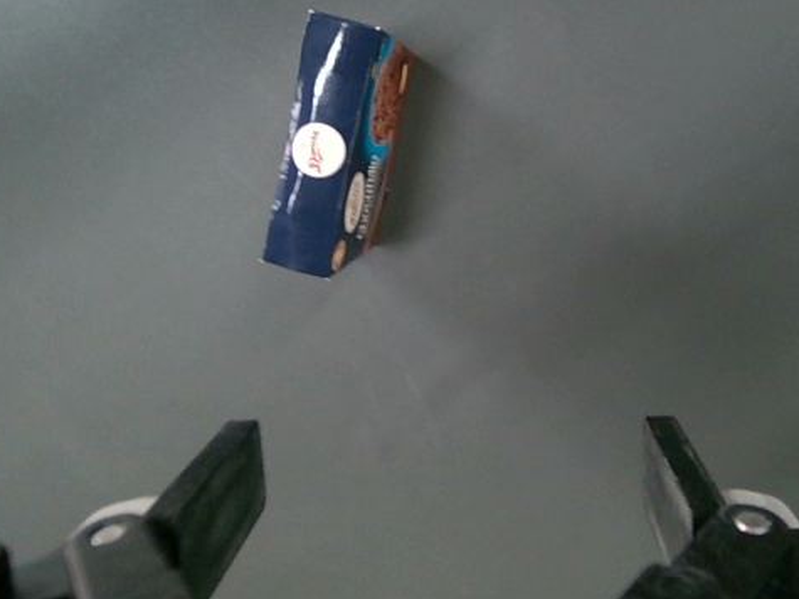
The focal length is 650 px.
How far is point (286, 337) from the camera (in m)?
0.528
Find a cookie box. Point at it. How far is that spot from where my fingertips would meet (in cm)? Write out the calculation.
Where the fingertips would meet: at (446, 418), depth ≈ 16.3 cm
Cookie box: at (340, 167), depth ≈ 38.8 cm
Forward = object depth - fingertip depth = 38.8 - 16.3 = 22.5 cm
Right of the fingertips ≈ -7.9 cm
Down from the fingertips ≈ -7.7 cm
Straight-line distance = √(forward² + right² + down²) = √(22.5² + (-7.9)² + (-7.7)²) = 25.1 cm
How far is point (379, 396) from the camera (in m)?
0.531
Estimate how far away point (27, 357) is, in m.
0.537
